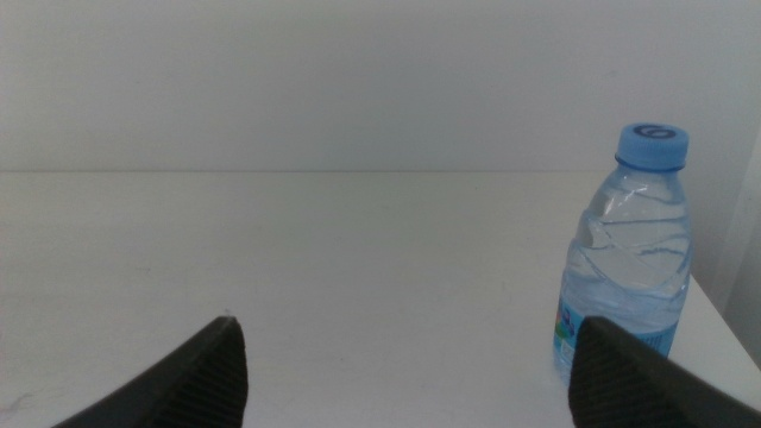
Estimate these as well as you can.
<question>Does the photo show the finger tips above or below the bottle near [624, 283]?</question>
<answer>In the photo, the finger tips are below the bottle near [624, 283].</answer>
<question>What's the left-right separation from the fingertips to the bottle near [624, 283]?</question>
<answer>It comes to 11.5cm right.</answer>
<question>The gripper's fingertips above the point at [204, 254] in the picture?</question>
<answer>No.</answer>
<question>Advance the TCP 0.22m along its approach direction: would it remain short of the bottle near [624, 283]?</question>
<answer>no</answer>
